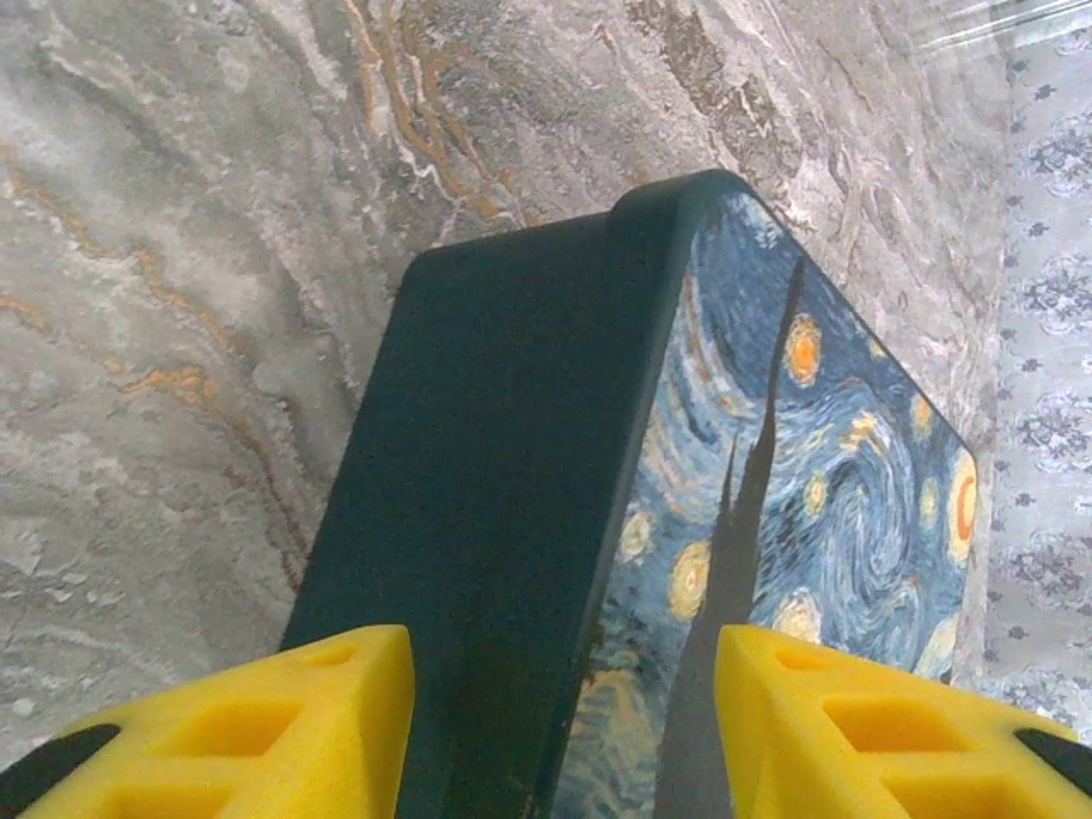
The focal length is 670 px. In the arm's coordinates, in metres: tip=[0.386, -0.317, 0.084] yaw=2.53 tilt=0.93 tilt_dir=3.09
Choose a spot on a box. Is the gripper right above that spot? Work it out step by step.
Box: pixel (512, 514)
Going straight down, the gripper lands at: (556, 657)
Error right in the picture ~ -0.004 m
Error up in the picture ~ 0.019 m
Picture right, in the arm's axes = (cos(yaw), sin(yaw)) = (cos(2.53), sin(2.53)) = (-0.819, 0.574)
Picture up, in the arm's axes = (-sin(yaw), cos(yaw)) = (-0.574, -0.819)
Move = error right * picture right + error up * picture up = -0.004 * (-0.819, 0.574) + 0.019 * (-0.574, -0.819) = (-0.008, -0.018) m
Target = tip + move = (0.386, -0.317) + (-0.008, -0.018) = (0.378, -0.335) m
Distance to move = sqrt((-0.008)**2 + (-0.018)**2) = 0.01970 m
Lined up (within 0.02 m)? 0.01970 < 0.02, so yes
